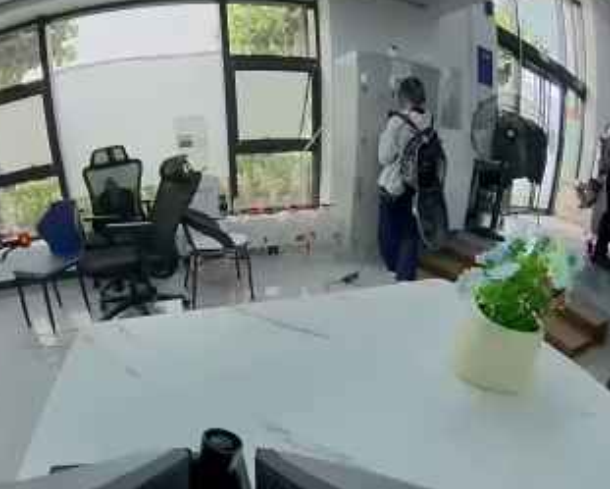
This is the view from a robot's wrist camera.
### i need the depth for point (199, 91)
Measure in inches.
It's about 103.7 inches away.

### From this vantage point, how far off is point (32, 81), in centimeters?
194.8 centimeters or so.

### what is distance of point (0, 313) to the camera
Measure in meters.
Roughly 1.538 meters from the viewpoint.

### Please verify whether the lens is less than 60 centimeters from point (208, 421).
Yes.

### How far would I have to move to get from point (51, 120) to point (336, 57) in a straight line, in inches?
My estimate is 107.4 inches.

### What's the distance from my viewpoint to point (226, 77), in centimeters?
The camera is 268.3 centimeters from point (226, 77).

